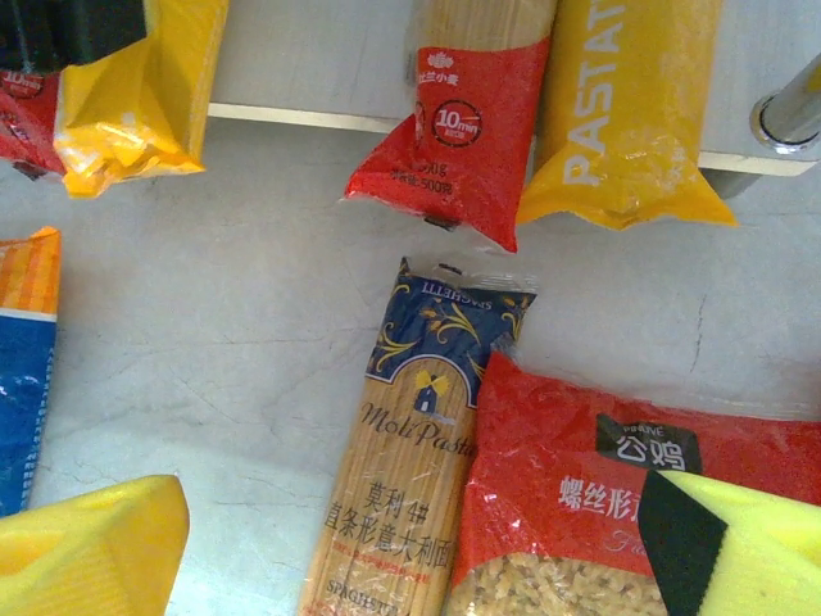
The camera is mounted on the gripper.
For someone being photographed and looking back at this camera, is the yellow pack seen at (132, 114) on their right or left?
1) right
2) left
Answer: 1
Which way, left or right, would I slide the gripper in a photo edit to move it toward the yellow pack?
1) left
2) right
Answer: 1
